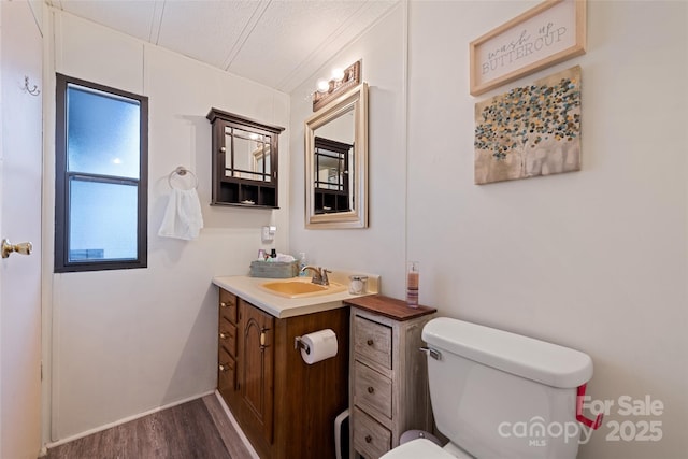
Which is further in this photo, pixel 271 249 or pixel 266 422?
pixel 271 249

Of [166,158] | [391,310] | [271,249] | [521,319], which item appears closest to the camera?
[521,319]

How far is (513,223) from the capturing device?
1111 millimetres

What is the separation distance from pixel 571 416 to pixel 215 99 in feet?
8.58

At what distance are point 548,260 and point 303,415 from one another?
127 cm

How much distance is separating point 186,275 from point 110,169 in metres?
0.83

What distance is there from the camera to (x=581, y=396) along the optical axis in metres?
0.83

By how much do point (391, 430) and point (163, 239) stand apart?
1.81 meters

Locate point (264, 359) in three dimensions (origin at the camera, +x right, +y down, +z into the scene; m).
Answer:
(-0.41, 0.67, 1.44)

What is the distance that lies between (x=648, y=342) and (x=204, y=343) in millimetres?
2385

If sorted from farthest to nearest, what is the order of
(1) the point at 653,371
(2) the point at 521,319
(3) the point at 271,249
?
(3) the point at 271,249
(2) the point at 521,319
(1) the point at 653,371

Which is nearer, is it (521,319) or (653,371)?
(653,371)

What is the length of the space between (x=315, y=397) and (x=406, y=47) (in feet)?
6.14

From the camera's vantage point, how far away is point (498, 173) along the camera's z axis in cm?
114

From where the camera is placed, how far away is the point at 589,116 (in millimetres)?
928

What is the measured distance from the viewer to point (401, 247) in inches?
60.2

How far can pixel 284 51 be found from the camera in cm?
195

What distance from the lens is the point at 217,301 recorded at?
2.17 meters

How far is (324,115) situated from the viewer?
2.01 m

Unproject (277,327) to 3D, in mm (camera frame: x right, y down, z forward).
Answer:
(-318, 471, 1356)

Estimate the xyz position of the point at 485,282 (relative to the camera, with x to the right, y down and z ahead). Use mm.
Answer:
(599, 223, 1193)

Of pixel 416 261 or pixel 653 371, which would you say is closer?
pixel 653 371

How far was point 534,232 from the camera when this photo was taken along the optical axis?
105 cm
